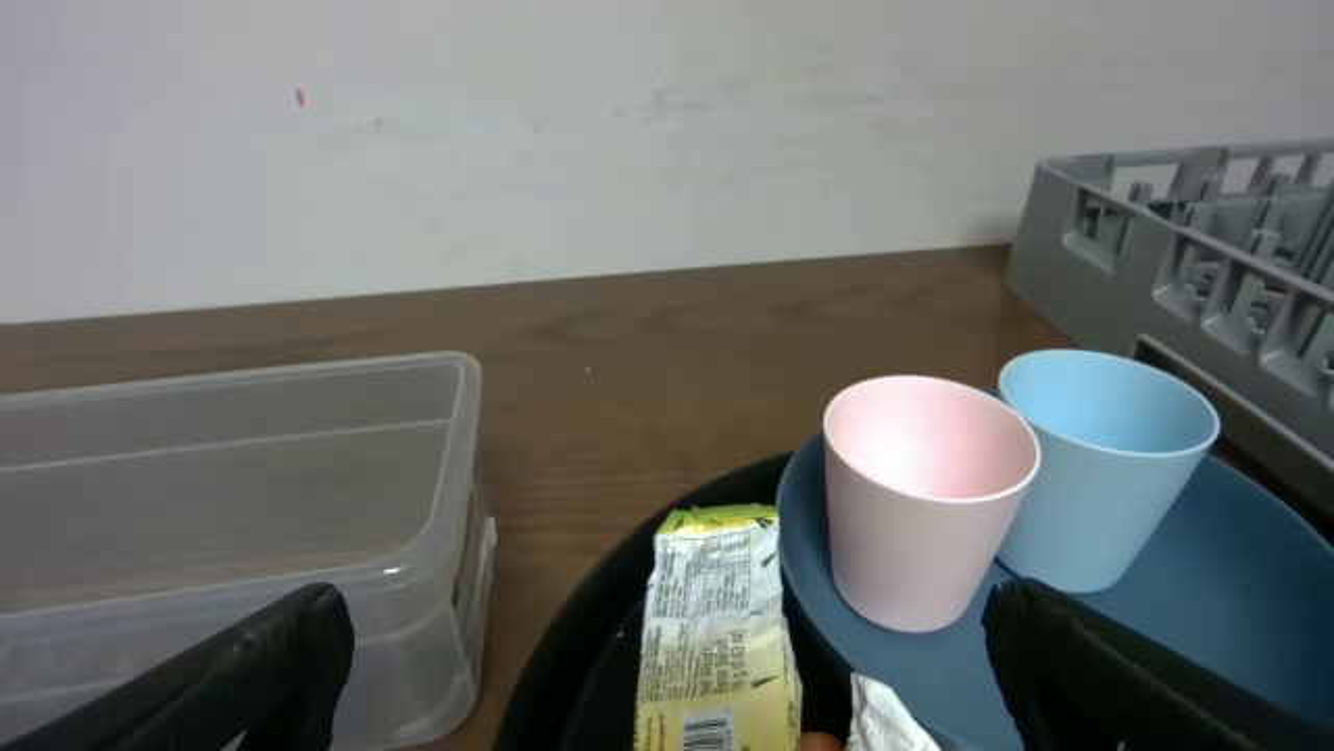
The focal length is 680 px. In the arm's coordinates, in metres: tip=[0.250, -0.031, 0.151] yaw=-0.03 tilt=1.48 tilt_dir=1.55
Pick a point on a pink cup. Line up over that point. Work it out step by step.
Pink cup: at (932, 455)
Spot straight below the gripper: below the image
Offset right in the image ~ 0.108 m
Offset up in the image ~ 0.163 m
Image right, in the arm's axes = (cos(yaw), sin(yaw)) = (cos(-0.03), sin(-0.03)) = (1.000, -0.030)
Image up, in the arm's axes = (-sin(yaw), cos(yaw)) = (0.030, 1.000)
Move = offset right * image right + offset up * image up = 0.108 * (1.000, -0.030) + 0.163 * (0.030, 1.000) = (0.113, 0.160) m
New position = tip + move = (0.250, -0.031) + (0.113, 0.160) = (0.363, 0.129) m
Length of the move = sqrt(0.113**2 + 0.160**2) = 0.196 m
Already lined up (within 0.02 m)? 0.196 >= 0.02, so no
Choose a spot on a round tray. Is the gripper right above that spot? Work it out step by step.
Round tray: at (1224, 591)
Spot straight below the gripper: below the image
Offset right in the image ~ 0.218 m
Offset up in the image ~ 0.122 m
Image right, in the arm's axes = (cos(yaw), sin(yaw)) = (cos(-0.03), sin(-0.03)) = (1.000, -0.030)
Image up, in the arm's axes = (-sin(yaw), cos(yaw)) = (0.030, 1.000)
Move = offset right * image right + offset up * image up = 0.218 * (1.000, -0.030) + 0.122 * (0.030, 1.000) = (0.222, 0.115) m
New position = tip + move = (0.250, -0.031) + (0.222, 0.115) = (0.472, 0.084) m
Length of the move = sqrt(0.222**2 + 0.115**2) = 0.250 m
Lined up (within 0.02 m)? 0.250 >= 0.02, so no
